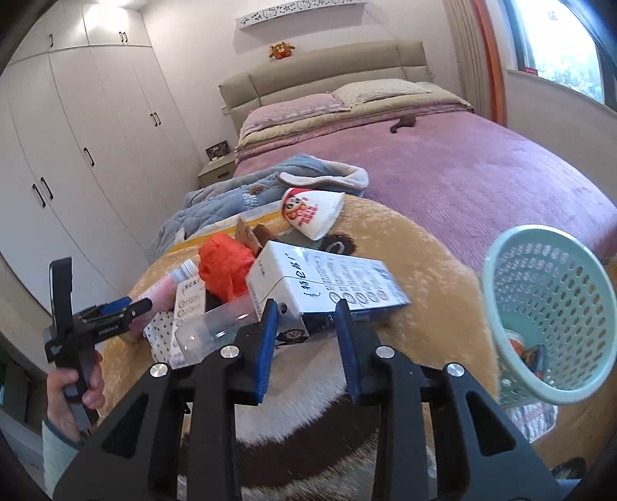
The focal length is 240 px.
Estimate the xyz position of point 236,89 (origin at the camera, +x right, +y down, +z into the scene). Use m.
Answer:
(-0.614, -1.371, 1.614)

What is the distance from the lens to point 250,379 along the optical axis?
2.75 inches

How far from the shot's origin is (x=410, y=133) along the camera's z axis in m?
1.067

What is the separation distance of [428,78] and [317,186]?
6.787ft

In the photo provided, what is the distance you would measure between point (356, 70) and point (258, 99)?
884mm

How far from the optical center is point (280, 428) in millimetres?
165

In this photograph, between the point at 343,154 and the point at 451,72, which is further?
the point at 451,72

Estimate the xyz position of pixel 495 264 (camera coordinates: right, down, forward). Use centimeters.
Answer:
(23.4, 1.8, 23.1)

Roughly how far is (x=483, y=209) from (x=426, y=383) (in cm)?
66.7

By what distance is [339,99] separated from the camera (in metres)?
1.394

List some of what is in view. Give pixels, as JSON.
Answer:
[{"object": "white printed carton", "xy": [328, 281]}]

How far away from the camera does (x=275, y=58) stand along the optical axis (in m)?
1.580

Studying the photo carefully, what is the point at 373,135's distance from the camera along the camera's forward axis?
1.146 metres

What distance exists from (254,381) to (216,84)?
2421 mm

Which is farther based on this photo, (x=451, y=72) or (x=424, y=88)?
(x=451, y=72)

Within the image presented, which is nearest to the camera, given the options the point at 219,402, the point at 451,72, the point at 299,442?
the point at 219,402

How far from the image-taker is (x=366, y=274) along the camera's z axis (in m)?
0.196

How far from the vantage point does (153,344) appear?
0.778 feet
